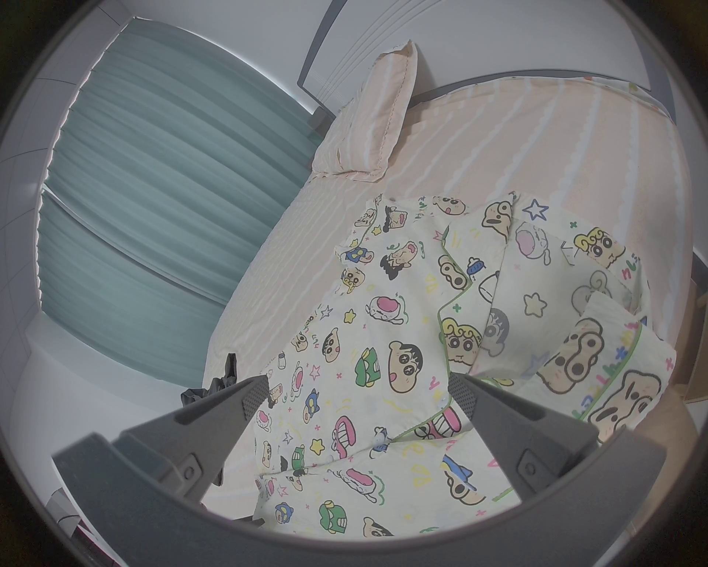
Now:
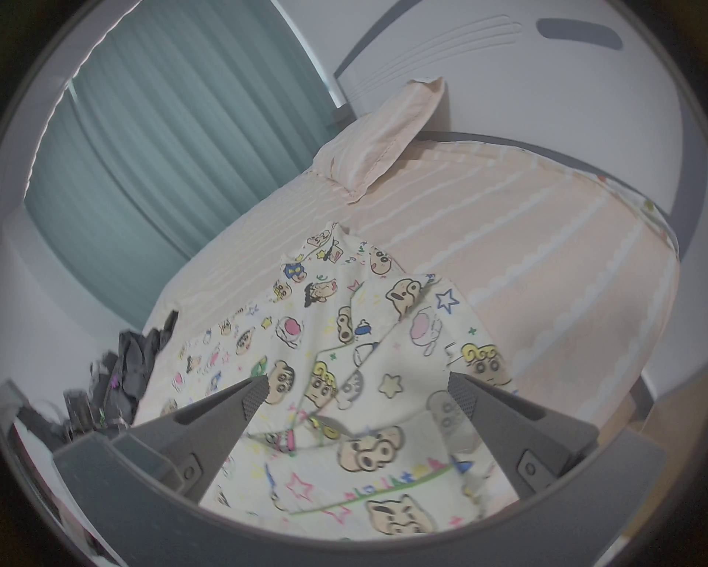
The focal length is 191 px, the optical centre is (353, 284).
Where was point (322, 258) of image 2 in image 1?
[381, 232]
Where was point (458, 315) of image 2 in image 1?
[554, 217]
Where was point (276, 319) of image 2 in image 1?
[362, 306]
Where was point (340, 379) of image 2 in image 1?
[479, 324]
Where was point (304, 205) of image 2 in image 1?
[327, 205]
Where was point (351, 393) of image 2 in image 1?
[497, 334]
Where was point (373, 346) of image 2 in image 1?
[496, 276]
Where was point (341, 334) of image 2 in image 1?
[454, 283]
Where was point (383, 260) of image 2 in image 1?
[453, 203]
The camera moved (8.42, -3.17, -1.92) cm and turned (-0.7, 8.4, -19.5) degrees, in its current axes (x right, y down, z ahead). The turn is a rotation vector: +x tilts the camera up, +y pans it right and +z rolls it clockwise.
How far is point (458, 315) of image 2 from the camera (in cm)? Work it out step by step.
In image 1: (554, 217)
Lens distortion: too large to triangulate
Depth ≈ 17.5 cm
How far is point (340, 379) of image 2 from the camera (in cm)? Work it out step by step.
In image 1: (479, 324)
Lens distortion: too large to triangulate
Depth ≈ 18.3 cm
